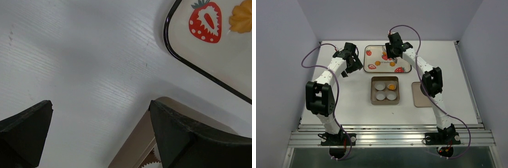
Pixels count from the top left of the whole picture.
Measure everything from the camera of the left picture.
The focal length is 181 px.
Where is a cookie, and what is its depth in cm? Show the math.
Location: (243, 15)
Edges: (241, 3), (241, 33)
Span in pixels = 33 - 3 = 30 px
True span ≈ 4.0 cm
Depth = focal length × true span / span in pixels = 181 × 4.0 / 30 = 24.1 cm
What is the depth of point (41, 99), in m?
0.26
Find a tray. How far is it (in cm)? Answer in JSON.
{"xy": [175, 54], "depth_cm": 23.7}
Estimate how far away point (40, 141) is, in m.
0.12
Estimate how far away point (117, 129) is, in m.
0.30
